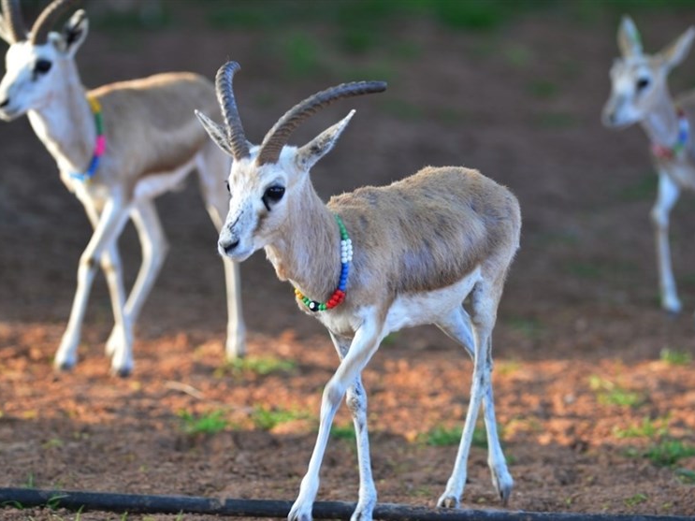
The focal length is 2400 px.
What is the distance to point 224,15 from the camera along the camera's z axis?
36.2 metres

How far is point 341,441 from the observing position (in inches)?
568

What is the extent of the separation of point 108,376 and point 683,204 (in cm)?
1319

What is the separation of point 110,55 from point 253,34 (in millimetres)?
4491

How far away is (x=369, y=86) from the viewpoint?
1066cm

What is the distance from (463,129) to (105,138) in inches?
551

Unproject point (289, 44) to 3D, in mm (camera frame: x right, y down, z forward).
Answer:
(-820, -3057, 34002)

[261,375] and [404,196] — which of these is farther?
[261,375]

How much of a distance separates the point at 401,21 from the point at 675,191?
1581 cm

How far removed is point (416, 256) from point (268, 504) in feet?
4.67

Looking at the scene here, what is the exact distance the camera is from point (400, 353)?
1909cm

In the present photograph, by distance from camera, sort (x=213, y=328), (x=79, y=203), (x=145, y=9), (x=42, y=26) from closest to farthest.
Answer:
(x=42, y=26), (x=213, y=328), (x=79, y=203), (x=145, y=9)

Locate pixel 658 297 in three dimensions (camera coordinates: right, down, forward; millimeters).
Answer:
(3009, 361, 23211)

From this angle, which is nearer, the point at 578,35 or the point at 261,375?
the point at 261,375

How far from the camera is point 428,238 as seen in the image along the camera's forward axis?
11.4 meters

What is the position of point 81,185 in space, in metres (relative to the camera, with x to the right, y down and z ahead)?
(-1.96, -0.55, 17.71)

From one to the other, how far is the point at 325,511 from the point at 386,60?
24.3 m

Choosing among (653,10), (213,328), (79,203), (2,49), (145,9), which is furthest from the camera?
(653,10)

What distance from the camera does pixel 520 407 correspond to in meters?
16.2

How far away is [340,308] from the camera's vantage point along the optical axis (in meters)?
10.9

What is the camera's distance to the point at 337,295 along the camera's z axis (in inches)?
423

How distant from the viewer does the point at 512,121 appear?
107 feet
